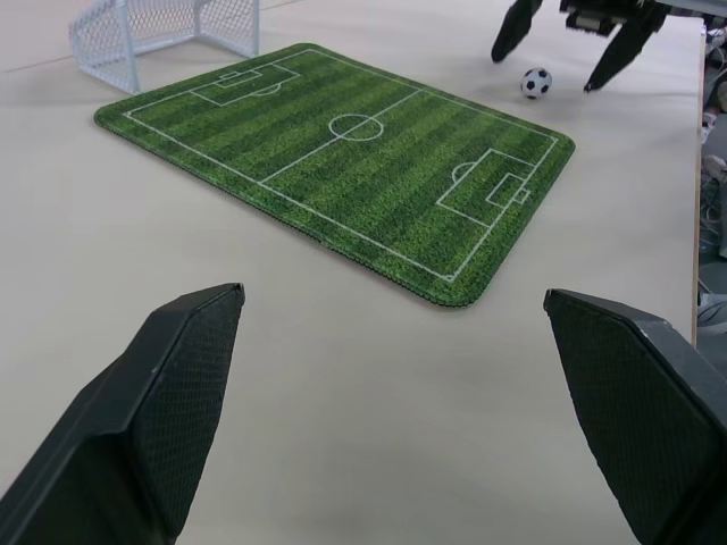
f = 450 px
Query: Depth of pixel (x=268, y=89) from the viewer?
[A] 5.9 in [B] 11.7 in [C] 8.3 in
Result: B
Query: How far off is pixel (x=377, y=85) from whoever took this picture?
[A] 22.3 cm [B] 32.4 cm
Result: B
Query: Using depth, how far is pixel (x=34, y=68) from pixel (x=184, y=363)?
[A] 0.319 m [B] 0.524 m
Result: A
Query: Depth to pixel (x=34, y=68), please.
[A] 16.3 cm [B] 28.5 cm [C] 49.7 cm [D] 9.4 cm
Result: B
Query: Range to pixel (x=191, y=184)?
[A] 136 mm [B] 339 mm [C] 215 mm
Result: C
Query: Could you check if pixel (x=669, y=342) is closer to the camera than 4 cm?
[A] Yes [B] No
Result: B
